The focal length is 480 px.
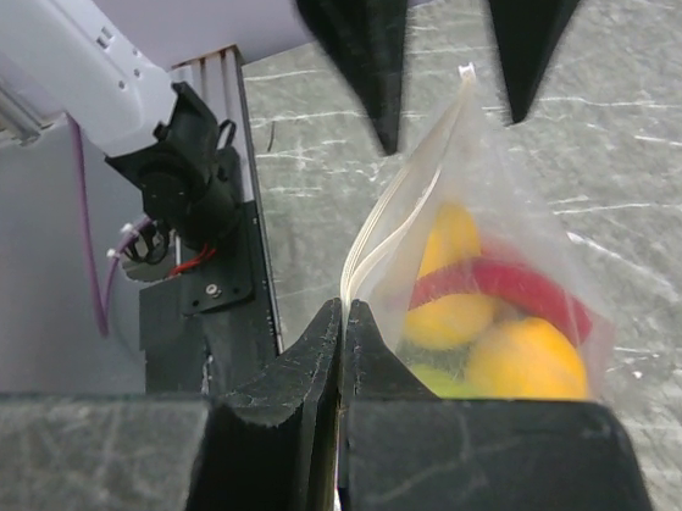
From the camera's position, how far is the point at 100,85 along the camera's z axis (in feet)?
1.082

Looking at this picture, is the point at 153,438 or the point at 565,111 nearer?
the point at 153,438

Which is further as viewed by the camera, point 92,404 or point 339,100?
point 339,100

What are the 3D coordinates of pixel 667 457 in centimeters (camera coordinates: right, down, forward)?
(21.5, 13.3, 30.3)

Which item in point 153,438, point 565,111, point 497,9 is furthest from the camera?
point 565,111

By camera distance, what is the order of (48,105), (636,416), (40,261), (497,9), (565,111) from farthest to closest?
(48,105) > (40,261) > (565,111) > (636,416) > (497,9)

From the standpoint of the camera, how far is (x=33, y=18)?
0.292 meters

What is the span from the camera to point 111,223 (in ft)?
1.765

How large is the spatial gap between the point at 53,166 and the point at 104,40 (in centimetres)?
35.6

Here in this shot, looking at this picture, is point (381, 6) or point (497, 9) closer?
point (381, 6)

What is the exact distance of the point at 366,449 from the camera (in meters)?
0.031

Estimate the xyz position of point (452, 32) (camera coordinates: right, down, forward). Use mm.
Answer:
(135, -271, 573)

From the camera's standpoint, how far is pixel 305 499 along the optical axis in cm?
6.1

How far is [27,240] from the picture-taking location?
55.5cm

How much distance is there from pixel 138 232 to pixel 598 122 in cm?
48.1

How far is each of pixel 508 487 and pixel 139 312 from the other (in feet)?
1.576

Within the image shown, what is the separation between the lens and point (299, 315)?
42.7cm

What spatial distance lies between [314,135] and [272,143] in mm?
49

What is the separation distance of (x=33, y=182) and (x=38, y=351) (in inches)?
9.71

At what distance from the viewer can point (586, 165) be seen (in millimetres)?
431

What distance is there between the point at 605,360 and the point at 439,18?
458mm

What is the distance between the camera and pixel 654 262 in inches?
14.56

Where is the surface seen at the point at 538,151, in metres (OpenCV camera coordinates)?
(0.190, -0.100, 0.452)
